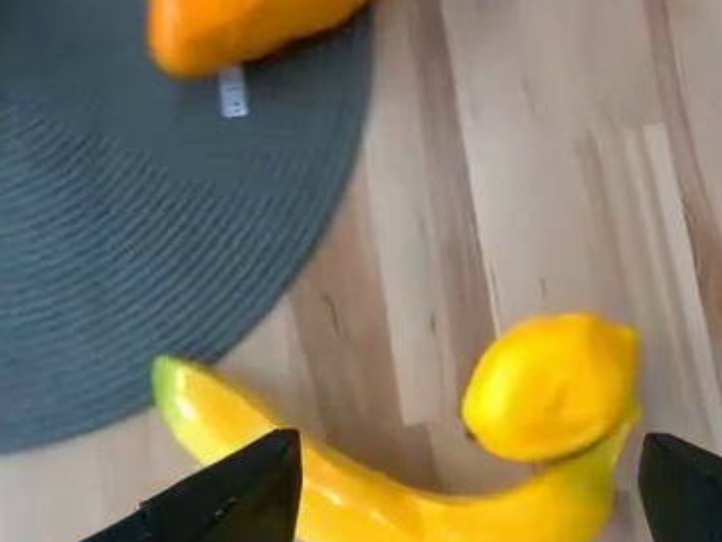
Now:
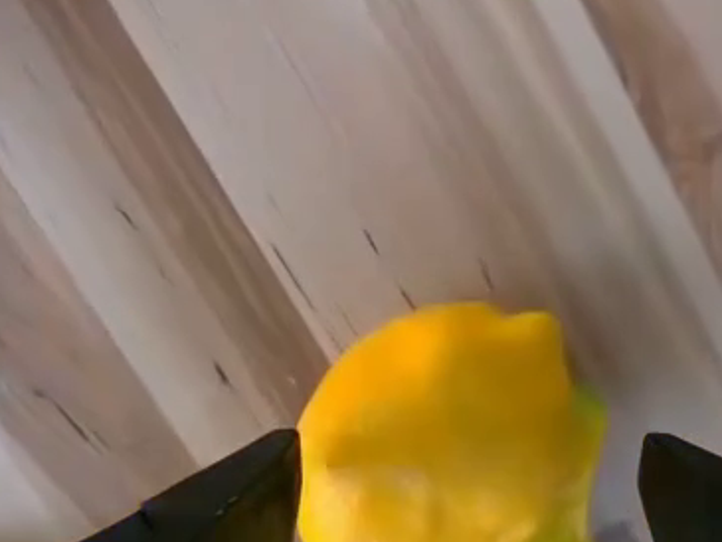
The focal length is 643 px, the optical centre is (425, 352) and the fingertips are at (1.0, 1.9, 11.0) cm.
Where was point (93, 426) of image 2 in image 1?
[346, 326]
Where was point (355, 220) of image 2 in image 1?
[538, 270]
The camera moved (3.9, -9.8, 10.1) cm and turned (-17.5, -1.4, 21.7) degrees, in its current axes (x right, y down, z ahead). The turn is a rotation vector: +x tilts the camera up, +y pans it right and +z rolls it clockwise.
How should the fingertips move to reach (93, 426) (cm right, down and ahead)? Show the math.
Match in image 1: (346, 326)
Lens distortion: small
Corrected for the turn = (346, 326) rotated by (17.5, 1.4, -21.7) degrees = (315, 156)
Disparity in y = 156 - 426 = -270 px
Pixels from centre = 156 - 352 = -196 px
Depth = (focal length * move down - pixels from centre * move ahead) / disparity = (643 * (-9.8) - (-196) * 10.1) / (-270) = (-6301.4 - (-1979.6)) / (-270) = -4321.8 / (-270) = 16.0 cm
Right of the camera = (x - centre x) * depth / focal length = (93 - 425) * 16.0 / 643 = -8.3 cm
Down from the camera = (y - centre y) * depth / focal length = (426 - 352) * 16.0 / 643 = 1.8 cm
Offset = (right, down, depth) - fingertips = (-8.3, 1.8, 16.0) - (1.0, 1.9, 11.0) = (-9.3, -0.1, 5.0) cm
If I closed now, would that point be between the fingertips? no
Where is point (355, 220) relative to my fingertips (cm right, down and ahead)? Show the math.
Match in image 1: (538, 270)
Lens distortion: small
Corrected for the turn = (538, 270) rotated by (17.5, 1.4, -21.7) degrees = (484, 14)
Disparity in y = 14 - 220 = -206 px
Pixels from centre = 14 - 352 = -338 px
Depth = (focal length * move down - pixels from centre * move ahead) / disparity = (643 * (-9.8) - (-338) * 10.1) / (-206) = (-6301.4 - (-3413.8)) / (-206) = -2887.6 / (-206) = 14.0 cm
Right of the camera = (x - centre x) * depth / focal length = (355 - 425) * 14.0 / 643 = -1.5 cm
Down from the camera = (y - centre y) * depth / focal length = (220 - 352) * 14.0 / 643 = -2.9 cm
Offset = (right, down, depth) - fingertips = (-1.5, -2.9, 14.0) - (1.0, 1.9, 11.0) = (-2.5, -4.8, 3.0) cm
If I closed now, would that point be between the fingertips? no
